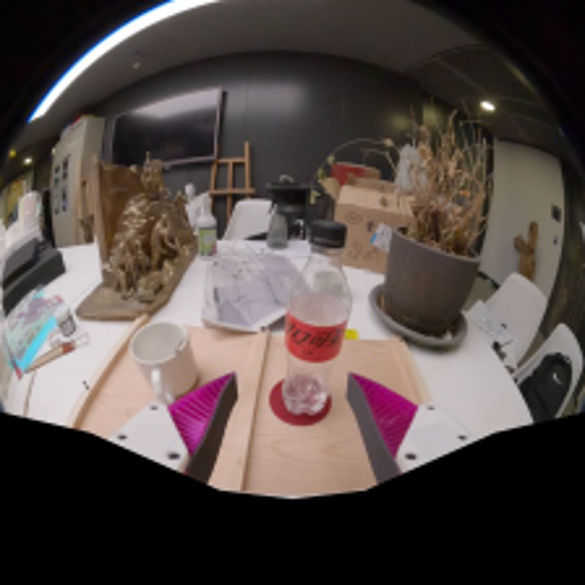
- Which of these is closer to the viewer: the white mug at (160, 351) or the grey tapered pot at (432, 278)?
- The white mug.
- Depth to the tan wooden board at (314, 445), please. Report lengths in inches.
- 9.4 in.
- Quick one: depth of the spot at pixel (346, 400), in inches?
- 12.0 in.
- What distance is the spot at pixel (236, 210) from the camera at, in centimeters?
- 165.5 cm.
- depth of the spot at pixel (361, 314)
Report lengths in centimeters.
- 51.7 cm.
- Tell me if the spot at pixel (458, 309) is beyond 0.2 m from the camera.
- Yes.
